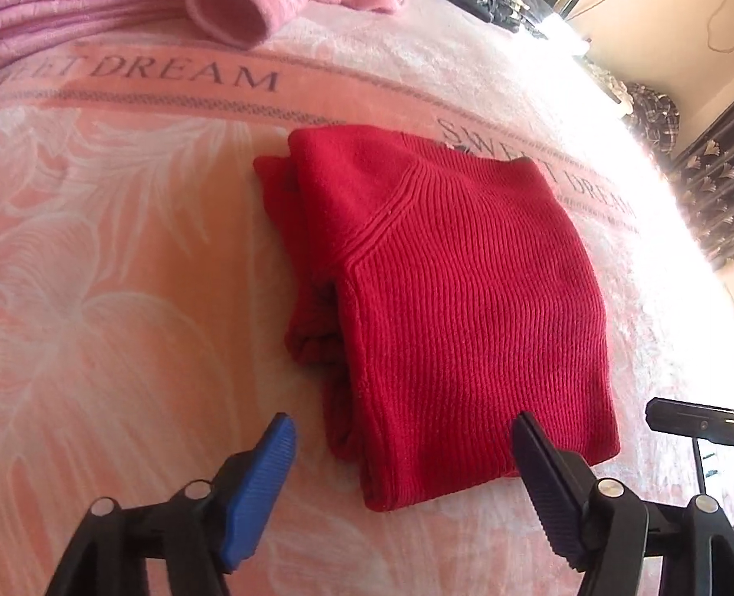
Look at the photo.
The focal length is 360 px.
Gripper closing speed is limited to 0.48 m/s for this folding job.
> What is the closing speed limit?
0.48 m/s
> Need depth of the red knitted sweater located at <451, 320> from the camera.
Approximately 176 mm
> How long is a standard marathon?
About 42.2 kilometres
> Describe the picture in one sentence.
A folded red ribbed garment lies on a pink patterned bed cover, with two gripper fingers in front of it.
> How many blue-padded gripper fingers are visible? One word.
Two
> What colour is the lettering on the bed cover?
The lettering is dark grey.
